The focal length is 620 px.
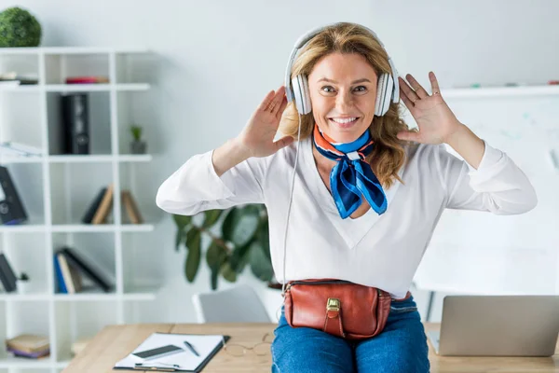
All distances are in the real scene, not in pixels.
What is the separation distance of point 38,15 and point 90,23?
286 millimetres

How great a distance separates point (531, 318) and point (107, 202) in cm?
225

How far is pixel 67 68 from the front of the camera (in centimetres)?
344

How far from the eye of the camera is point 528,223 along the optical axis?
2.87 metres

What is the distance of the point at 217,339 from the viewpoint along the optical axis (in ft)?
6.21

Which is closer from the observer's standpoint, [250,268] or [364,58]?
[364,58]

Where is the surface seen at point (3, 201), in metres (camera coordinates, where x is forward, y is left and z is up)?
(3.24, 1.45, -0.08)

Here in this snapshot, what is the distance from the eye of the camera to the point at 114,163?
3.19 meters

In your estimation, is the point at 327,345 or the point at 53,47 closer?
the point at 327,345

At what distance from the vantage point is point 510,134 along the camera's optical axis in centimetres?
290

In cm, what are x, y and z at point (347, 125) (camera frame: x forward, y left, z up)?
(153, -17, 15)

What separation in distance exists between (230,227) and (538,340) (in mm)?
1798

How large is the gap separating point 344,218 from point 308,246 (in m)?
0.12

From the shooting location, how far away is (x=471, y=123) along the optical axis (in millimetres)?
2945

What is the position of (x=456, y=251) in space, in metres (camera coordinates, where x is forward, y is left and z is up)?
(2.96, -0.85, -0.31)

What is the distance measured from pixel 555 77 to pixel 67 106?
2568mm

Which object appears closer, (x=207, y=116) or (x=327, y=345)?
(x=327, y=345)

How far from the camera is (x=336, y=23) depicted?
5.18 ft

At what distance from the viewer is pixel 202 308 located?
7.43 feet

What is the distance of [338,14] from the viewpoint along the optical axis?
11.0ft

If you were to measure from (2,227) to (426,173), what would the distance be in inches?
95.1
